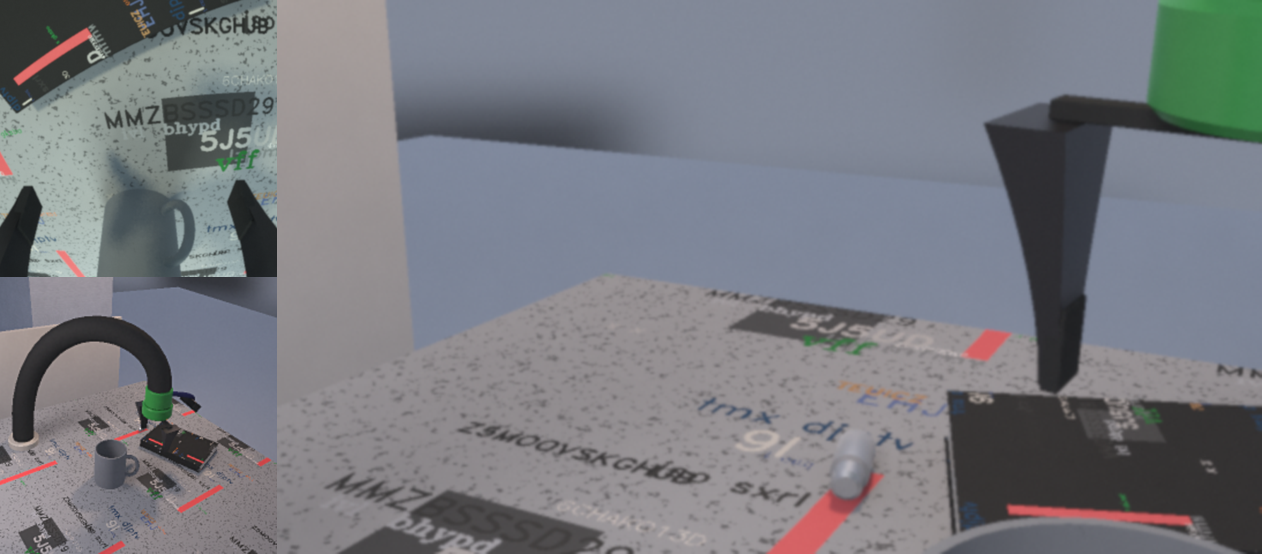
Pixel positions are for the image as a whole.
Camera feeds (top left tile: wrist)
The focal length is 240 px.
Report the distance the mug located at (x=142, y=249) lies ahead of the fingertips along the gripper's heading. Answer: 1.5 cm
